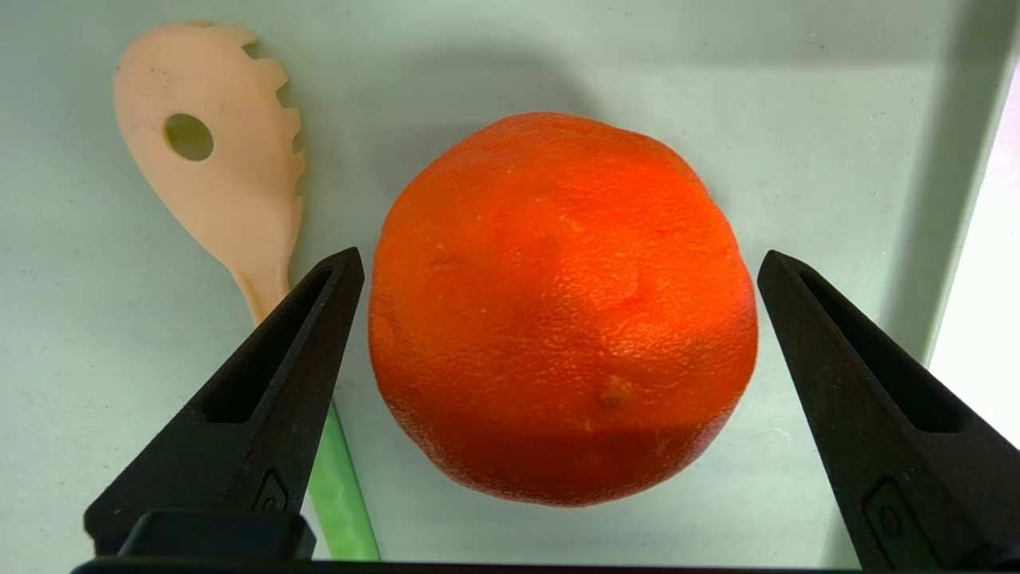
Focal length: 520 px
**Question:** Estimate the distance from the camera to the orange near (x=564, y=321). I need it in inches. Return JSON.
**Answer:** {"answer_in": 3}

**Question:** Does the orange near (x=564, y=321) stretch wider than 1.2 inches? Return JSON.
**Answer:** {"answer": true}

